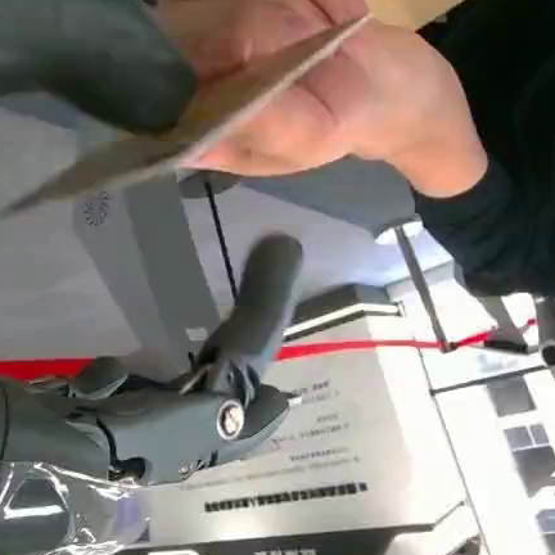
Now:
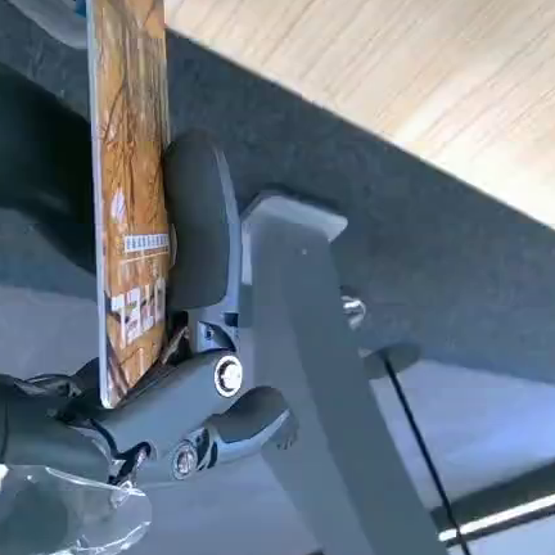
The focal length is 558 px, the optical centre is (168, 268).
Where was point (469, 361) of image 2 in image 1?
[276, 190]
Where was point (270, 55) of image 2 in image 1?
out of view
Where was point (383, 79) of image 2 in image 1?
out of view
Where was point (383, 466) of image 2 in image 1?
[175, 244]
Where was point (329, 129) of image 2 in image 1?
out of view
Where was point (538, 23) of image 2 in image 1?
out of view
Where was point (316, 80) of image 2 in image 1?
out of view
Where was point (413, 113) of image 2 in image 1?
out of view
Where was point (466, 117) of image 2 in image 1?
out of view
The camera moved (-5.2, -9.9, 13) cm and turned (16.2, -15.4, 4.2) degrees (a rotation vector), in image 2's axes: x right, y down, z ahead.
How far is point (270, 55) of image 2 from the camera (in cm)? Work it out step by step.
Match in image 1: out of view, so can't triangulate
Depth ≈ 18.3 cm
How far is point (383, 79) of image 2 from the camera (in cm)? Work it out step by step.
Match in image 1: out of view, so can't triangulate
Depth ≈ 19.8 cm
